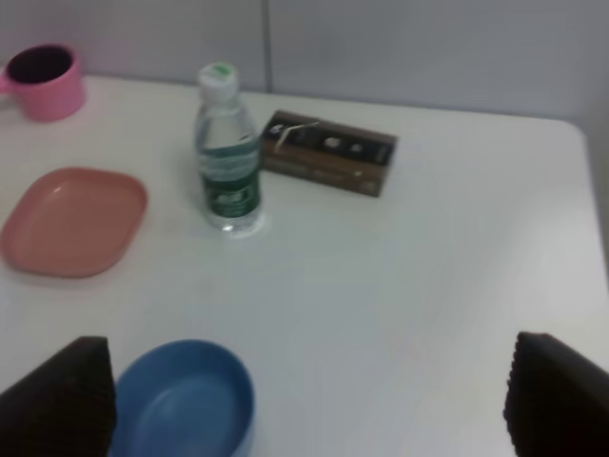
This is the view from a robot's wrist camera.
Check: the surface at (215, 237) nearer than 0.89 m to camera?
Yes
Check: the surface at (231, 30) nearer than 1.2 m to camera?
Yes
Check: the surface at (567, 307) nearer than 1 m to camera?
Yes
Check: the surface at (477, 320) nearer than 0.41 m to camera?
No
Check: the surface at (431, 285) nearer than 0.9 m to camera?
Yes
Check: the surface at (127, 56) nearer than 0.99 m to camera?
Yes
